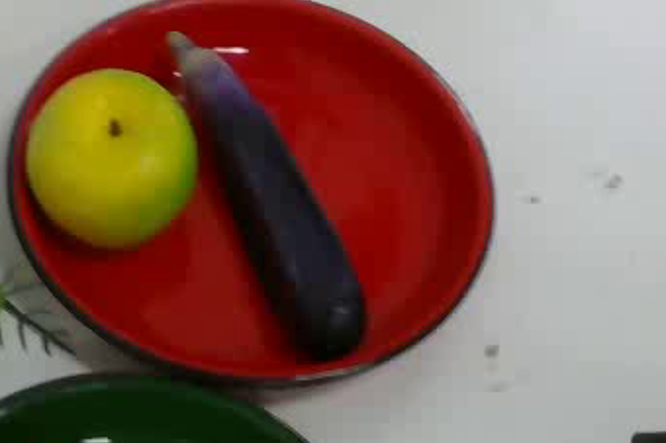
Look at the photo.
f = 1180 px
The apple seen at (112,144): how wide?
approximately 3.2 inches
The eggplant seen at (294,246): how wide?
approximately 1.5 inches
